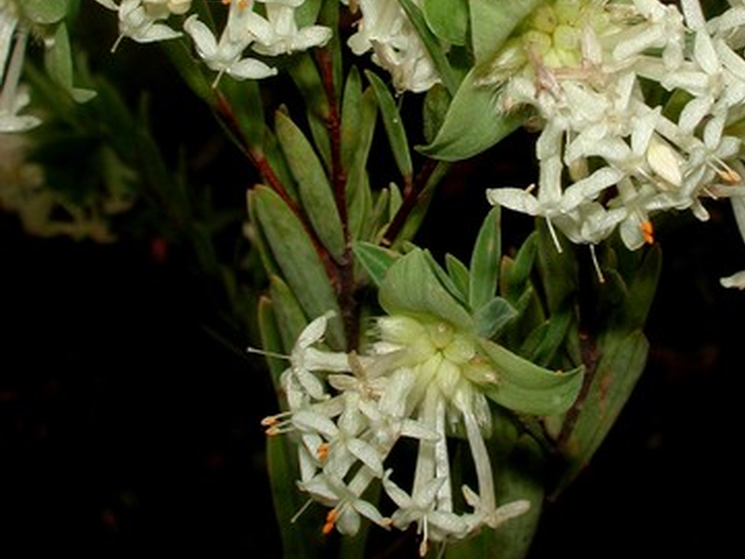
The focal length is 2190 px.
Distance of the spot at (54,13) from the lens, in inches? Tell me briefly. 8.3in or so.
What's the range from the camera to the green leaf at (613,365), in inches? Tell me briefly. 8.5in from the camera.
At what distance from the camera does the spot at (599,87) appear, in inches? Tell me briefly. About 7.3in.
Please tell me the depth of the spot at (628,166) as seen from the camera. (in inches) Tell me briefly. 7.2in or so.
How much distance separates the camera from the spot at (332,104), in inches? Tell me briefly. 8.2in, roughly.
